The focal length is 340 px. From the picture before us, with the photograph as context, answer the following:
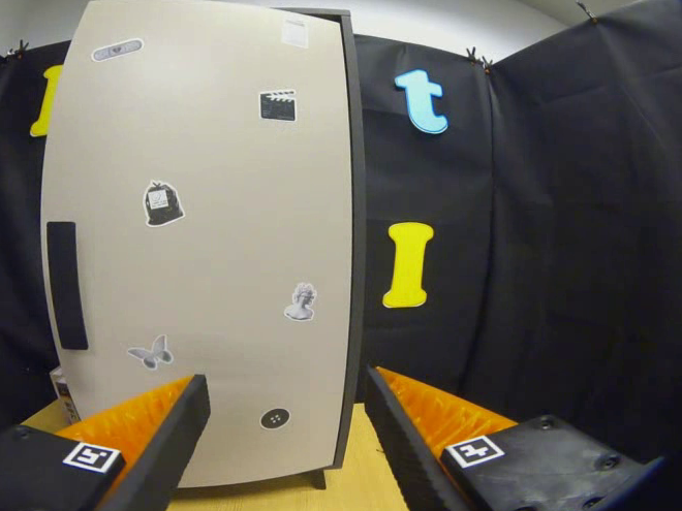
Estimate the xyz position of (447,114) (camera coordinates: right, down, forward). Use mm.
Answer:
(435, -594, 1121)

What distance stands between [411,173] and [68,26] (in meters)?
1.37

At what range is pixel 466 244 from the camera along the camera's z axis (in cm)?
119.2

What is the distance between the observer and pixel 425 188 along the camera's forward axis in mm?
1130

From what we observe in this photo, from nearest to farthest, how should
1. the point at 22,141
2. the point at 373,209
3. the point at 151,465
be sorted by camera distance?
the point at 151,465, the point at 22,141, the point at 373,209

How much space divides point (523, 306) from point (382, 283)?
52.9 cm

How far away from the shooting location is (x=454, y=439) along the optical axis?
0.297ft

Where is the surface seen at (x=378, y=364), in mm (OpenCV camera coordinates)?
(153, 463, 1177)

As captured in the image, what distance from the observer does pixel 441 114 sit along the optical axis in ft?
3.65

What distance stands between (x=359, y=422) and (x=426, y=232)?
2.420 feet

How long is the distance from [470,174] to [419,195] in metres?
0.26

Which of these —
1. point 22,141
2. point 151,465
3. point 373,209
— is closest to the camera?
point 151,465

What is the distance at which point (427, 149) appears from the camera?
1.11m

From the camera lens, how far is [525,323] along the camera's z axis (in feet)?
3.37

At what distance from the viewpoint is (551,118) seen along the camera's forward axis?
0.86 meters

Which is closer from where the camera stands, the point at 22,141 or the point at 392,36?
the point at 22,141

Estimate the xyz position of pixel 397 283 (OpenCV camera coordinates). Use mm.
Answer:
(200, 112, 1151)

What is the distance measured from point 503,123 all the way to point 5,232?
67.33 inches

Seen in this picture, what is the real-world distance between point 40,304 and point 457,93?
1640mm

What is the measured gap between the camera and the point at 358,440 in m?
0.74

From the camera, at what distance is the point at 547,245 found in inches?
37.64

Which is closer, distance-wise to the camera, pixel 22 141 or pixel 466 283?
pixel 22 141
